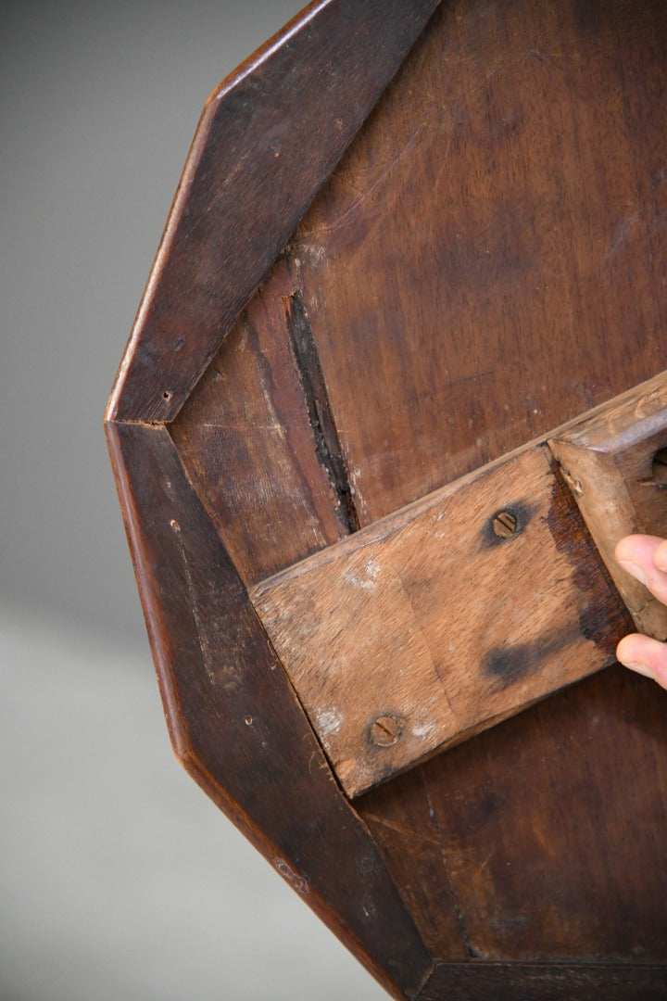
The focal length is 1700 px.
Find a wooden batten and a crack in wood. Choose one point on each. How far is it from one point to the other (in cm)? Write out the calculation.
Wooden batten: pixel (437, 620), depth ≈ 58.2 cm
Crack in wood: pixel (319, 409), depth ≈ 57.8 cm
Offset across the image ≈ 8.2 cm
Depth offset = 58.2 - 57.8 = 0.4 cm
Total distance = √(offset across the image² + depth offset²) = √(8.2² + 0.4²) = 8.2 cm
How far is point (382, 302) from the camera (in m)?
0.574
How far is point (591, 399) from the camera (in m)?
0.594
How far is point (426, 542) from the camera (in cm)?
57.6
